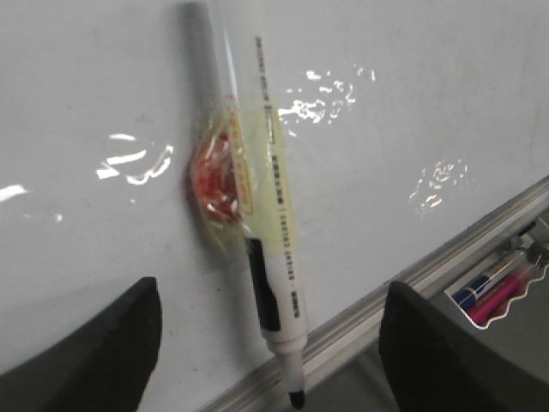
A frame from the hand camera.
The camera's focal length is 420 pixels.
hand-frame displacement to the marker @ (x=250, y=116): left by 0.6 cm, up by 4.8 cm, forward by 2.6 cm
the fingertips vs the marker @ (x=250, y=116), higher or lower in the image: lower
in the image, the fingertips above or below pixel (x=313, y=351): above
